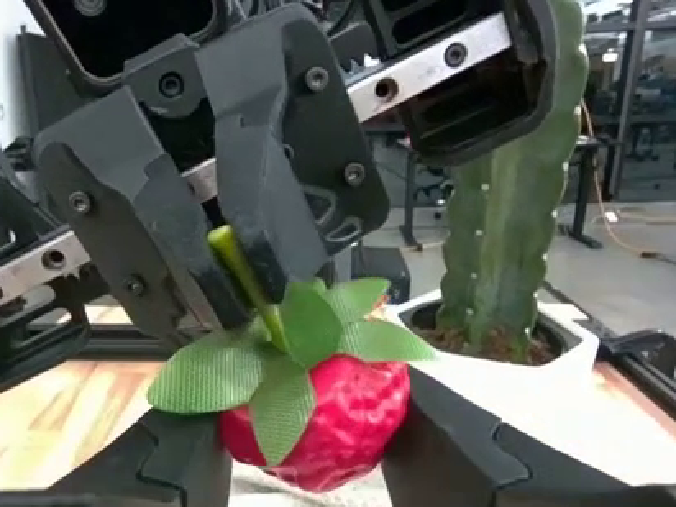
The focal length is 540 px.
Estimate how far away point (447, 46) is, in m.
0.14
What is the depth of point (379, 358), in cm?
8.4
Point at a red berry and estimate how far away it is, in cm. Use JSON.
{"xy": [361, 389], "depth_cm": 8.1}
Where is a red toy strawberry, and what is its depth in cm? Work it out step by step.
Pixel: (301, 378)
Edge pixels: (219, 333), (405, 410)
Apparent size = sqrt((405 - 219)^2 + (410 - 333)^2) = 201 px
Real size ≈ 3.2 cm
Depth = focal length * real size / apparent size = 540 * 3.2 / 201 = 8.6 cm
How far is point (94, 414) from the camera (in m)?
0.55
